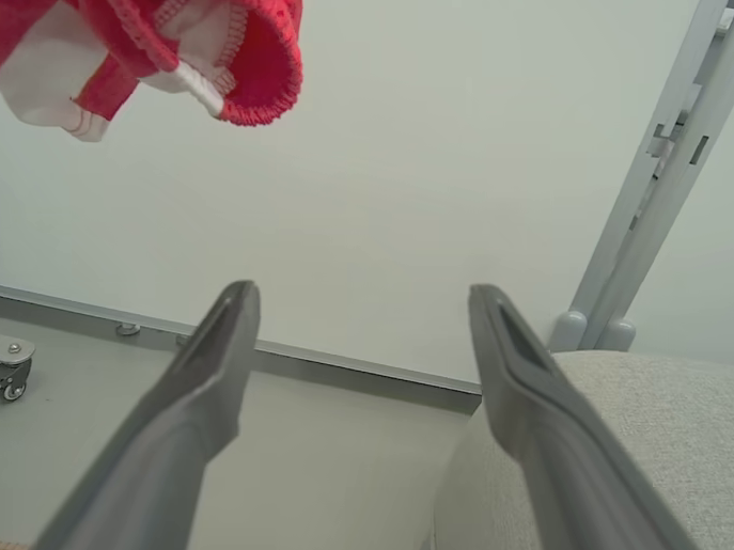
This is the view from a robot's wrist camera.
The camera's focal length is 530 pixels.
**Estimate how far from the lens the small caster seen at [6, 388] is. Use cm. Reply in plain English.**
The small caster seen at [6, 388] is at a depth of 68.0cm.

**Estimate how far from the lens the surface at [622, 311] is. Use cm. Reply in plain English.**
The surface at [622, 311] is at a depth of 73.3cm.

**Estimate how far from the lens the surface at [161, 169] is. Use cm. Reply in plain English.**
The surface at [161, 169] is at a depth of 68.0cm.

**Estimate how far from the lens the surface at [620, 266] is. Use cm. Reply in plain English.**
The surface at [620, 266] is at a depth of 70.7cm.

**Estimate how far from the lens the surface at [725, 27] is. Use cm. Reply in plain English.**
The surface at [725, 27] is at a depth of 57.1cm.

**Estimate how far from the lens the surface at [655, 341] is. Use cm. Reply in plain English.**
The surface at [655, 341] is at a depth of 75.5cm.

